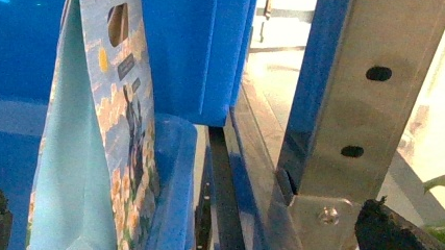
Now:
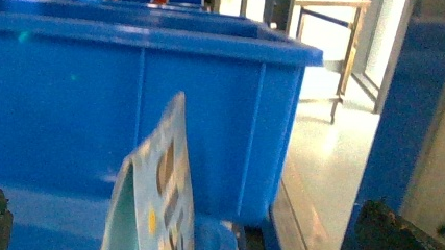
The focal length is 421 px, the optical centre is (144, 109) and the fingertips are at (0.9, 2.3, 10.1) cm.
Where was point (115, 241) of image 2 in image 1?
[66, 65]
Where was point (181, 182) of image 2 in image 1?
[138, 55]
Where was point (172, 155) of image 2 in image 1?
[126, 19]
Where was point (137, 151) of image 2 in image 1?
out of view
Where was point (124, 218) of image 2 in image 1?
[73, 43]
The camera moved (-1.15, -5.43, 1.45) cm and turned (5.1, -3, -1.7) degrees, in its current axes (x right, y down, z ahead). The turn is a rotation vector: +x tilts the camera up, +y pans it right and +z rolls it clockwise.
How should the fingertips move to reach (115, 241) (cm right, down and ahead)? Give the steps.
Same point in image 1: (66, 65)
Lens distortion: small
Corrected for the turn = (66, 65) rotated by (-5.1, 3, 1.7) degrees = (90, 101)
Parallax in y = 101 - 241 = -140 px
Pixels from centre = 101 - 109 = -8 px
Depth = (focal length · move down - pixels from centre · move ahead) / parallax = (421 · (-5.43) - (-8) · 1.45) / (-140) = (-2286.03 - (-11.6)) / (-140) = -2274.43 / (-140) = 16.2 cm
Right of the camera = (x - centre x) · depth / focal length = (115 - 144) · 16.2 / 421 = -1.1 cm
Down from the camera = (y - centre y) · depth / focal length = (241 - 109) · 16.2 / 421 = 5.1 cm
Offset = (right, down, depth) - fingertips = (-1.1, 5.1, 16.2) - (0.9, 2.3, 10.1) = (-2.0, 2.8, 6.1) cm
Is that point where the fingertips would close? no
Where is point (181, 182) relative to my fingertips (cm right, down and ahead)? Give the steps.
Same point in image 1: (138, 55)
Lens distortion: small
Corrected for the turn = (138, 55) rotated by (-5.1, 3, 1.7) degrees = (161, 93)
Parallax in y = 93 - 182 = -89 px
Pixels from centre = 93 - 109 = -16 px
Depth = (focal length · move down - pixels from centre · move ahead) / parallax = (421 · (-5.43) - (-16) · 1.45) / (-89) = (-2286.03 - (-23.2)) / (-89) = -2262.83 / (-89) = 25.4 cm
Right of the camera = (x - centre x) · depth / focal length = (181 - 144) · 25.4 / 421 = 2.2 cm
Down from the camera = (y - centre y) · depth / focal length = (182 - 109) · 25.4 / 421 = 4.4 cm
Offset = (right, down, depth) - fingertips = (2.2, 4.4, 25.4) - (0.9, 2.3, 10.1) = (1.3, 2.1, 15.3) cm
Is that point where the fingertips would close? no
